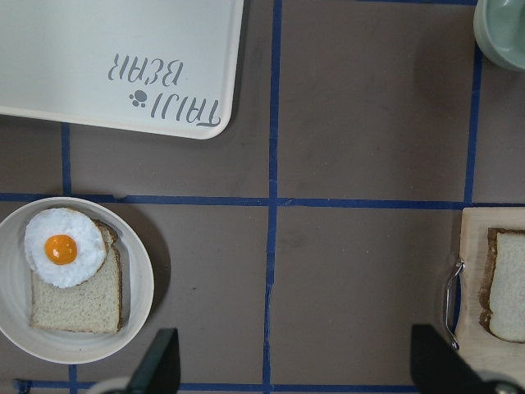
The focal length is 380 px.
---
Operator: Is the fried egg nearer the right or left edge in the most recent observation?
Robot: Left
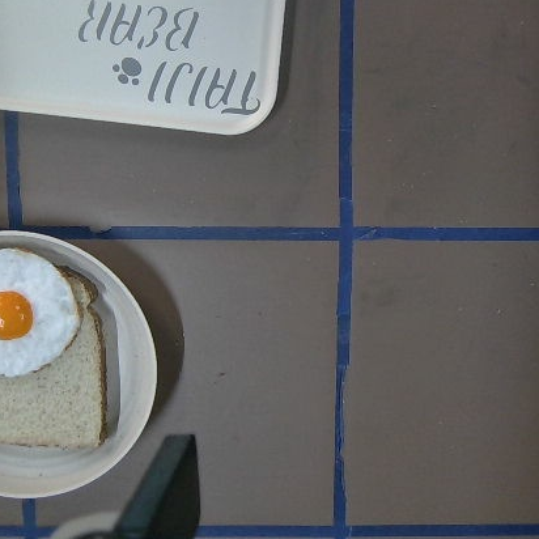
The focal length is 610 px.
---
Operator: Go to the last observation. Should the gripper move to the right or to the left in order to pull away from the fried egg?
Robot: Right
